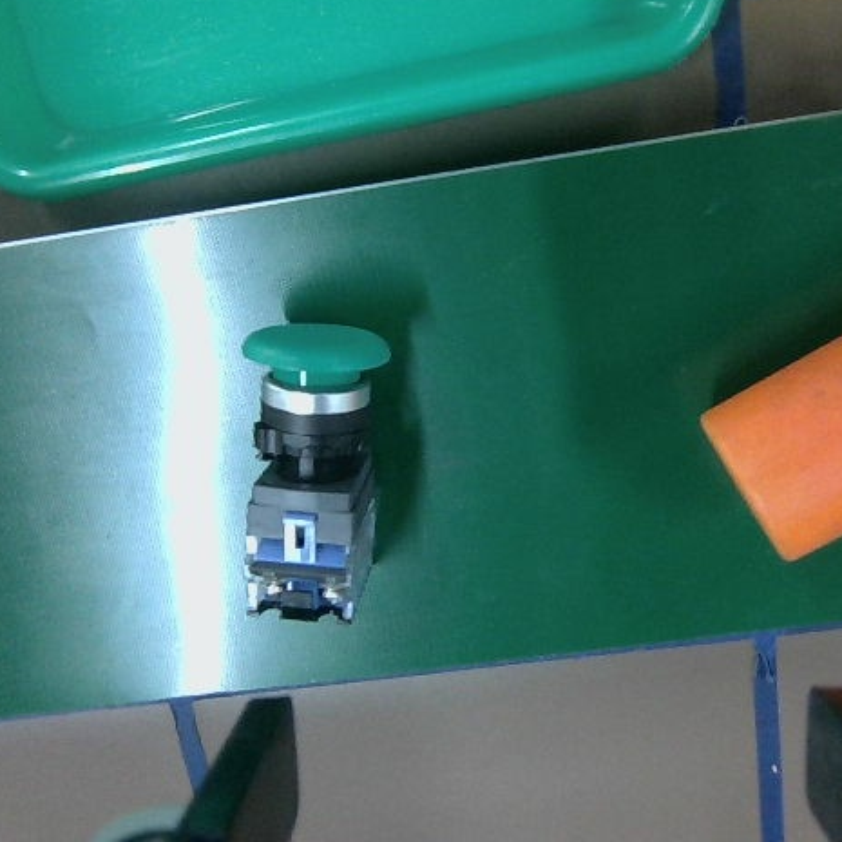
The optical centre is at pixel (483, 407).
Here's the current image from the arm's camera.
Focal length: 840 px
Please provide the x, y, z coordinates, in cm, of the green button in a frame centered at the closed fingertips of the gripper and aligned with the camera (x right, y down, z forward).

(-5.6, -7.1, 5.4)

